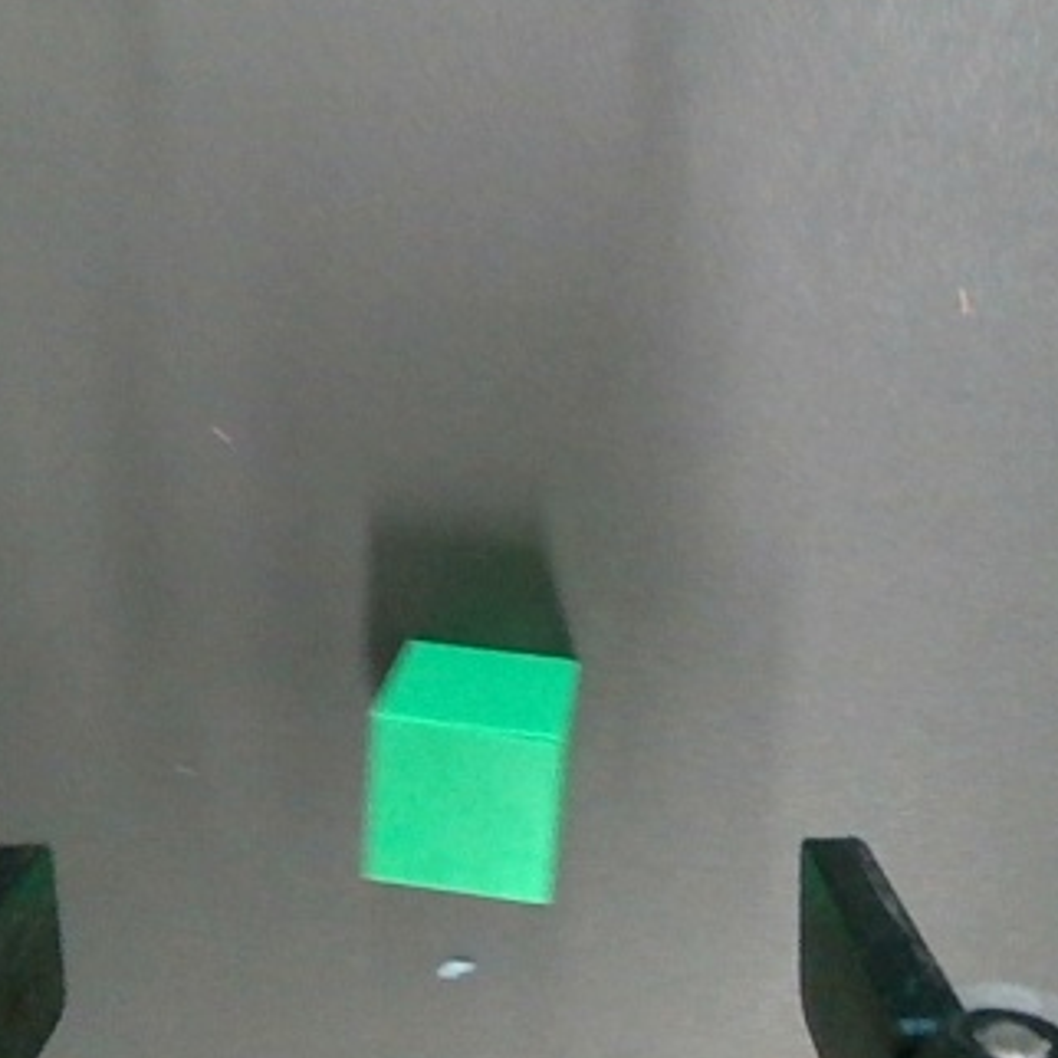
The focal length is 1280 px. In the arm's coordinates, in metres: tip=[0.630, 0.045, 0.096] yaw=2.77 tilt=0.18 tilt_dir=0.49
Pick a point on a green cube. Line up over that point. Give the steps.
Green cube: pixel (471, 724)
Spot straight below the gripper: (500, 700)
Offset right in the image: about -0.005 m
Offset up in the image: about -0.002 m
Image right, in the arm's axes = (cos(yaw), sin(yaw)) = (cos(2.77), sin(2.77)) = (-0.932, 0.363)
Image up, in the arm's axes = (-sin(yaw), cos(yaw)) = (-0.363, -0.932)
Move = offset right * image right + offset up * image up = -0.005 * (-0.932, 0.363) + (-0.002) * (-0.363, -0.932) = (0.005, 0.000) m
New position = tip + move = (0.630, 0.045) + (0.005, 0.000) = (0.635, 0.045) m
Length of the move = sqrt(0.005^2 + 0.000^2) = 0.005 m
Lined up before the move (within 0.02 m)? 0.005 < 0.02, so yes
